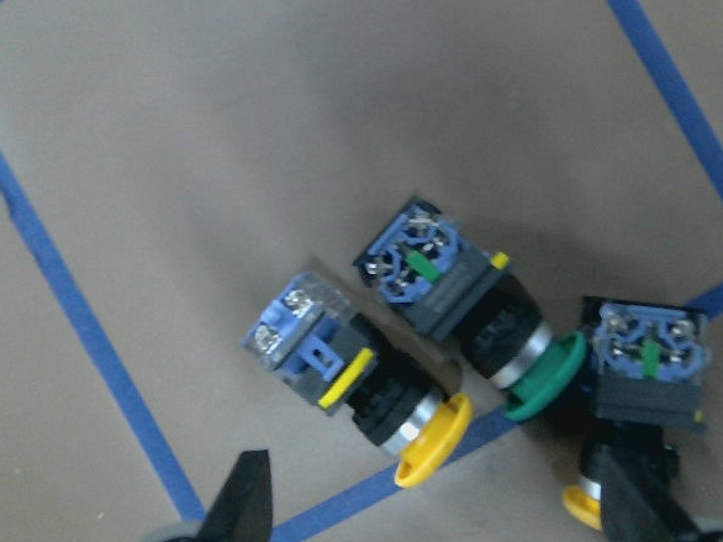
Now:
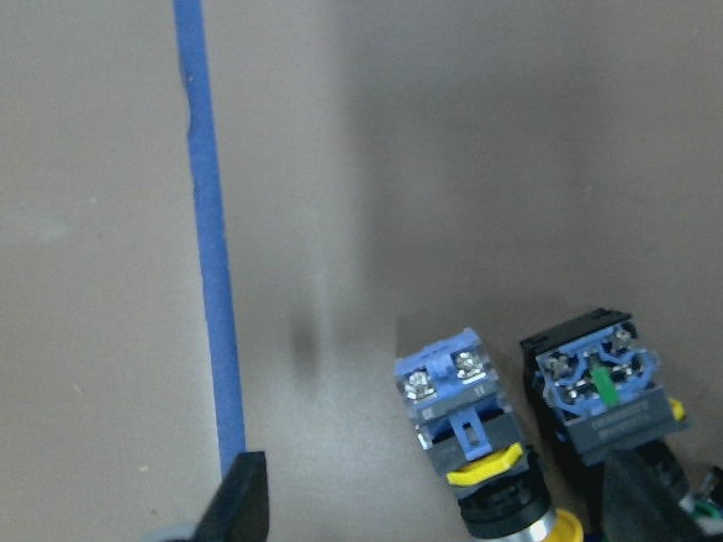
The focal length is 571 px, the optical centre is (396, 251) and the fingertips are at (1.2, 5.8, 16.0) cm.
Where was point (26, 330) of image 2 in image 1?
out of view
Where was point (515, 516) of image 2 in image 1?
[394, 411]
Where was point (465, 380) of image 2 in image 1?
[300, 315]
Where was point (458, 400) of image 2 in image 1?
[297, 334]
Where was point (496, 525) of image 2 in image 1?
[383, 425]
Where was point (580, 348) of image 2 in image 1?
[387, 244]
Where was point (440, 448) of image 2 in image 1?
[302, 381]
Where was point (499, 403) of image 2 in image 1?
[336, 321]
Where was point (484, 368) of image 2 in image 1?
[310, 297]
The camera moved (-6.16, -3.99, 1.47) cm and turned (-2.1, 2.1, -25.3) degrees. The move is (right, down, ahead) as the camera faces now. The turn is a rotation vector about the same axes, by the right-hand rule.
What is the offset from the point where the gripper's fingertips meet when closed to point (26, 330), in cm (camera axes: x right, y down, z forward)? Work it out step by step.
Match in image 1: out of view, so can't triangulate
Depth by eye ≈ 19.7 cm
Right of the camera = (x - centre x) · depth / focal length = (26 - 396) · 19.7 / 571 = -12.8 cm
Down from the camera = (y - centre y) · depth / focal length = (330 - 251) · 19.7 / 571 = 2.7 cm
Offset = (right, down, depth) - fingertips = (-12.8, 2.7, 19.7) - (1.2, 5.8, 16.0) = (-14.0, -3.1, 3.7) cm
Between the fingers? no
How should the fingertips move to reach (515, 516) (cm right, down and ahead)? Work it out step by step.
Match in image 1: (394, 411)
Lens distortion: small
With the camera's turn undone = (394, 411) rotated by (2.1, -2.1, 25.3) degrees = (311, 369)
Disparity in x = 311 - 515 = -204 px
Pixels from centre = 311 - 396 = -85 px
Depth = (focal length · move right - pixels from centre · move ahead) / disparity = (571 · (-6.16) - (-85) · 1.47) / (-204) = (-3517.36 - (-124.95)) / (-204) = -3392.41 / (-204) = 16.6 cm
Right of the camera = (x - centre x) · depth / focal length = (515 - 396) · 16.6 / 571 = 3.5 cm
Down from the camera = (y - centre y) · depth / focal length = (516 - 251) · 16.6 / 571 = 7.7 cm
Offset = (right, down, depth) - fingertips = (3.5, 7.7, 16.6) - (1.2, 5.8, 16.0) = (2.3, 1.9, 0.6) cm
Between the fingers? no
